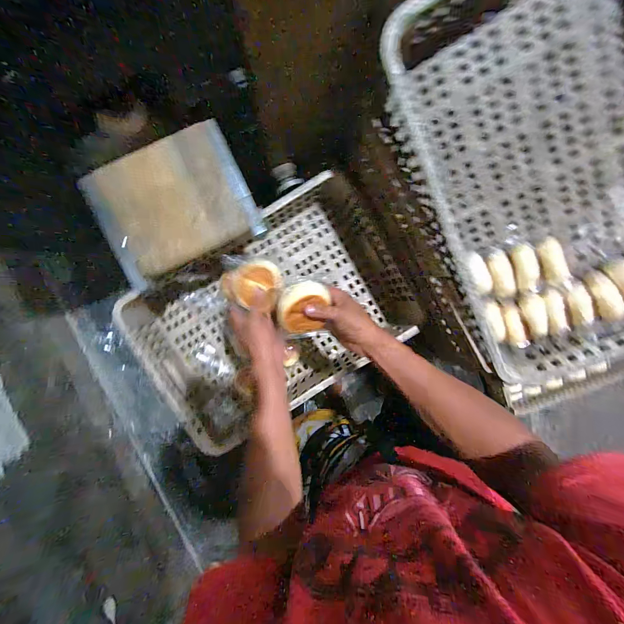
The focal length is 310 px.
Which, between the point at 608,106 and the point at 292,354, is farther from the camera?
the point at 292,354

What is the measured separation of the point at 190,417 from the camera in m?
0.730

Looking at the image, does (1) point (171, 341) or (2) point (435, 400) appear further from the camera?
(1) point (171, 341)

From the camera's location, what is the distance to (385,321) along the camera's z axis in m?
0.837

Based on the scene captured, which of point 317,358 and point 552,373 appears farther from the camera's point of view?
point 317,358

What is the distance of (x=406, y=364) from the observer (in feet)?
1.487

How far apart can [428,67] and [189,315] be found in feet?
2.403

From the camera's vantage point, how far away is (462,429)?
0.403 m

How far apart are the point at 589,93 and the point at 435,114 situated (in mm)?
244

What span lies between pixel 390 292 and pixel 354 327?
0.351 metres

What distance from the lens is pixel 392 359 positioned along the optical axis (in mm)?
459

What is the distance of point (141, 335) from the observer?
0.745m

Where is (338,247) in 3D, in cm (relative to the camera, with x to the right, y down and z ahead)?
(7.0, -17.2, 83.0)

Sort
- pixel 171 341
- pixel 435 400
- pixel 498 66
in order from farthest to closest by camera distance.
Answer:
pixel 171 341
pixel 498 66
pixel 435 400

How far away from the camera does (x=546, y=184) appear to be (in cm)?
56.2

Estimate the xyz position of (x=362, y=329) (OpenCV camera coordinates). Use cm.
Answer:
(7.6, 2.6, 47.4)

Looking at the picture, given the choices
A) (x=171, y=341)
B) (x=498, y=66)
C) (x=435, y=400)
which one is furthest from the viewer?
(x=171, y=341)

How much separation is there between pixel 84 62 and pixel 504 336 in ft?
2.645

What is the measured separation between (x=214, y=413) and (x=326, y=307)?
50.3cm

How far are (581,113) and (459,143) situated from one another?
193 millimetres

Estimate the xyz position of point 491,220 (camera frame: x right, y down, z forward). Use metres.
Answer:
(0.344, -0.176, 0.598)

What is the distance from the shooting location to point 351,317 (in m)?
0.475

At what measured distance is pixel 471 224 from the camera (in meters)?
0.598
